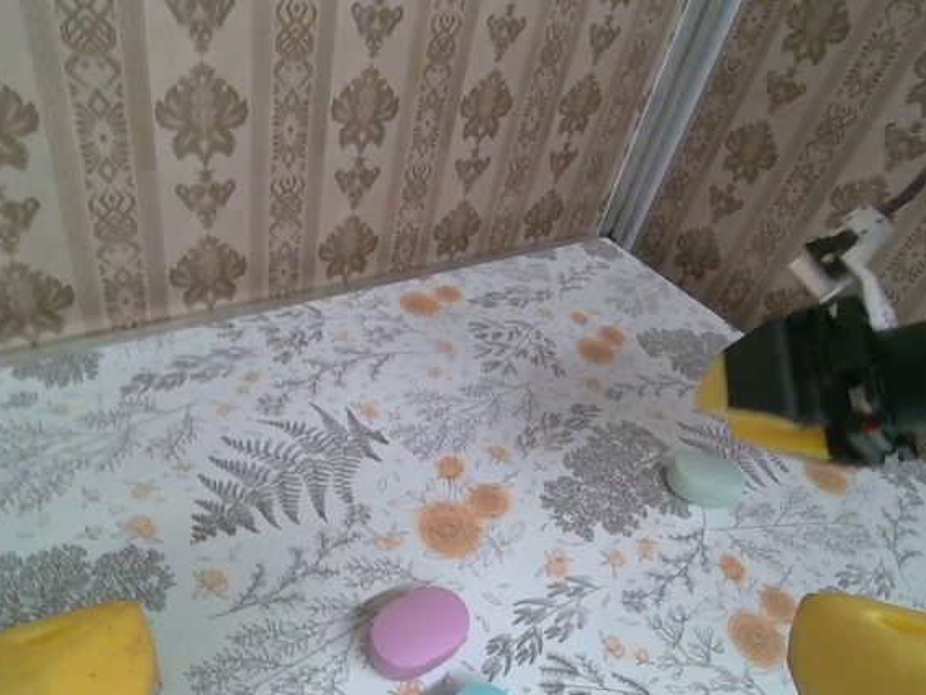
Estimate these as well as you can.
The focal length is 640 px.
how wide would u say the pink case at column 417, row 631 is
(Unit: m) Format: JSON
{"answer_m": 0.042}
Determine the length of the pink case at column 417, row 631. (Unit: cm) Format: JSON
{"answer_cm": 6.0}
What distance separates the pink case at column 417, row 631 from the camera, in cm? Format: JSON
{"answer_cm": 35.3}
